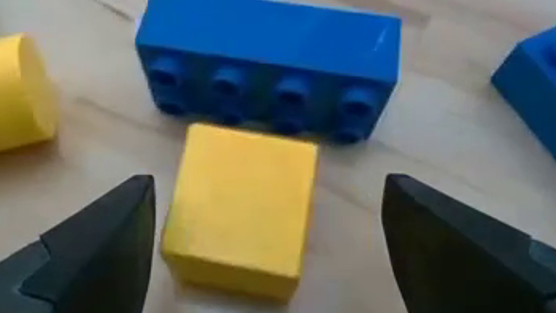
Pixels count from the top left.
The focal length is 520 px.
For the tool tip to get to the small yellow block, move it 0.6 centimetres left, 0.3 centimetres down and 0.0 centimetres forward.
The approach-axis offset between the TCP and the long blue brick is 2.5 centimetres.
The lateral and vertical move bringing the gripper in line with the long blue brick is 0.2 centimetres right and 2.4 centimetres up.
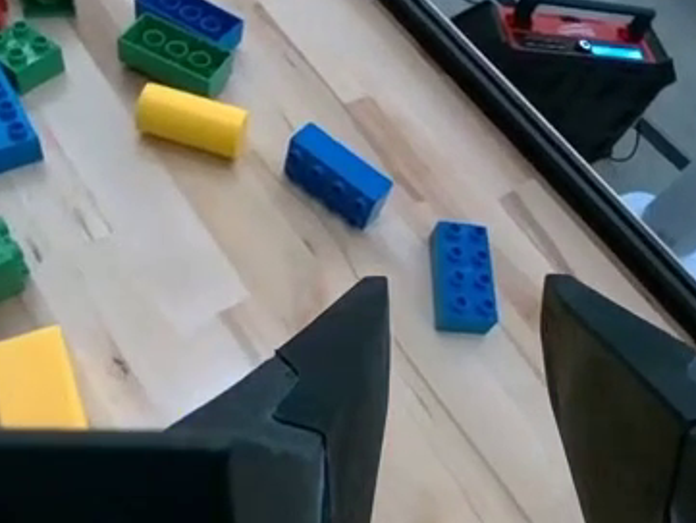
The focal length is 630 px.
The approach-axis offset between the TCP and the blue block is 23.0 centimetres.
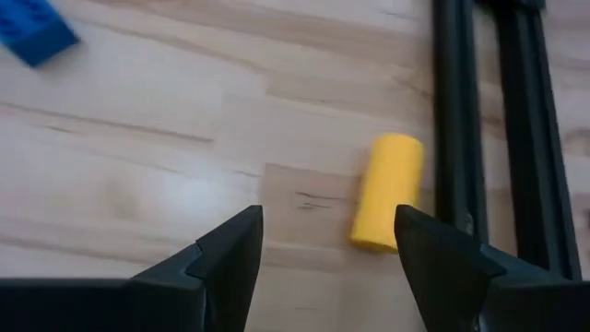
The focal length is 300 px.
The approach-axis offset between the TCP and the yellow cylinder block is 4.4 centimetres.
